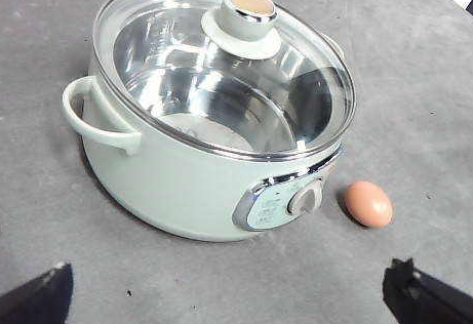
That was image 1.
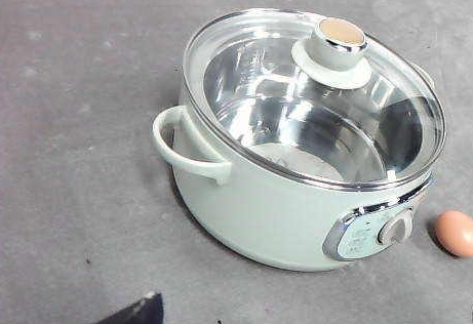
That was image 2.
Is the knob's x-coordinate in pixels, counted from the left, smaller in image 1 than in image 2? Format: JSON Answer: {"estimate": "yes"}
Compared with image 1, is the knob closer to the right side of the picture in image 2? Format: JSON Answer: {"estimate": "yes"}
